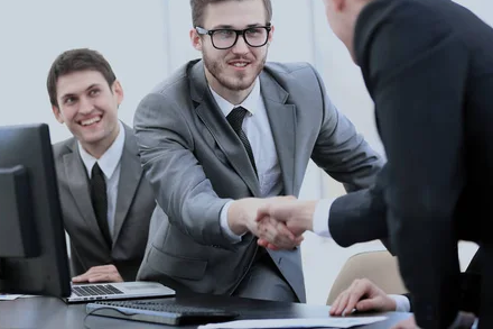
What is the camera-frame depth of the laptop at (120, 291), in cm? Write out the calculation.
Edges: (66, 298), (176, 292)
Actual size across the line of sight ≈ 35.2 cm
Size in the image = √((176 - 66)² + (298 - 292)²) = 110 px
Focal length ≈ 910 px
Distance from the camera = focal length × actual size / size in the image = 910 × 35.2 / 110 = 291.2 cm
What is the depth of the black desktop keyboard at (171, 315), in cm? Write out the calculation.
Edges: (87, 304), (234, 319)
Actual size across the line of sight ≈ 38.6 cm
Size in the image = √((234 - 87)² + (319 - 304)²) = 148 px
Distance from the camera = focal length × actual size / size in the image = 910 × 38.6 / 148 = 237.3 cm
